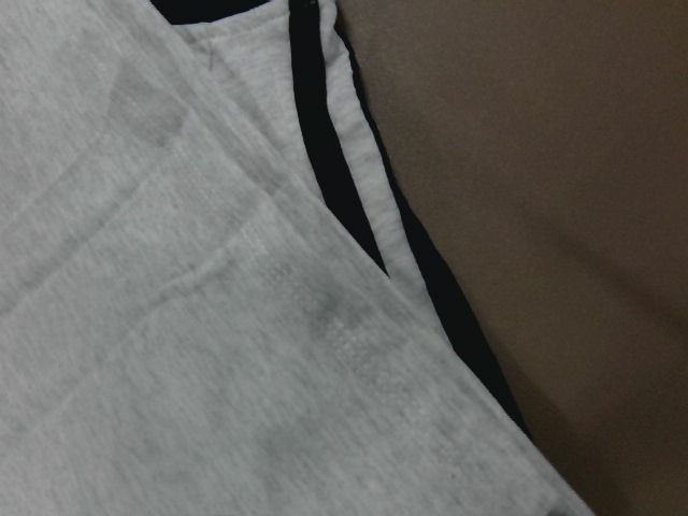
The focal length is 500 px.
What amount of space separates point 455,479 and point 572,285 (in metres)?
0.067

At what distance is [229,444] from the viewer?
161mm

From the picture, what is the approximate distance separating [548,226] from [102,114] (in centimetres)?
16.3

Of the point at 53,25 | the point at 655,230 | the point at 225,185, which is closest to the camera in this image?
the point at 655,230

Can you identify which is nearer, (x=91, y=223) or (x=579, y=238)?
(x=579, y=238)

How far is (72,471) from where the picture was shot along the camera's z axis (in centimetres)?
17.2

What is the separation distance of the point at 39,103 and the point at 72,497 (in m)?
0.146

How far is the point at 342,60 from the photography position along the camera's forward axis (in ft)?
0.560

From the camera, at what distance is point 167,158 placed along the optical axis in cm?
17.8

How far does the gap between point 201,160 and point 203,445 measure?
0.096m

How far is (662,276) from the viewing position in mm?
146

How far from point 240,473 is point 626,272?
135 mm

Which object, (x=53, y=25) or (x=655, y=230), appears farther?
(x=53, y=25)

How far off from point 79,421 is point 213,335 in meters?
0.058

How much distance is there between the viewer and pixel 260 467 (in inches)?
6.23

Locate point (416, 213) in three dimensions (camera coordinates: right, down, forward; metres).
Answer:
(0.023, -0.014, 0.161)

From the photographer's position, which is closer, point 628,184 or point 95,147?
point 628,184

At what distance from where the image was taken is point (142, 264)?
175mm

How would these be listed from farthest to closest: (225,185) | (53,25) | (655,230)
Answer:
(53,25)
(225,185)
(655,230)

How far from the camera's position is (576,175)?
154mm

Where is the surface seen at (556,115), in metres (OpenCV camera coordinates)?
(0.067, -0.045, 0.157)

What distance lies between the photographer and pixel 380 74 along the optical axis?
0.169m

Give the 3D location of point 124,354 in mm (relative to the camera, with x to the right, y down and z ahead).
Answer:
(-77, 34, 173)
